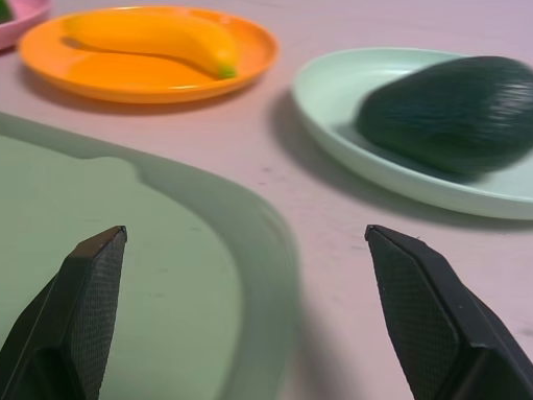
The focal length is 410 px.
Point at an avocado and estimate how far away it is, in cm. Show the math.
Position in the image: (466, 116)
Endpoints: (442, 62), (468, 175)
Span in the image = √((468 − 442)² + (175 − 62)²) = 116 px
Physical span ≈ 5.5 cm
Depth = focal length × physical span / span in the image = 410 × 5.5 / 116 = 19.4 cm
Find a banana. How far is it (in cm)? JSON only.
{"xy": [198, 41], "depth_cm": 30.6}
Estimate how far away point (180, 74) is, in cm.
30.8
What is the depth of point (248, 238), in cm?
17.0
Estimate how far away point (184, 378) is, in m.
0.122
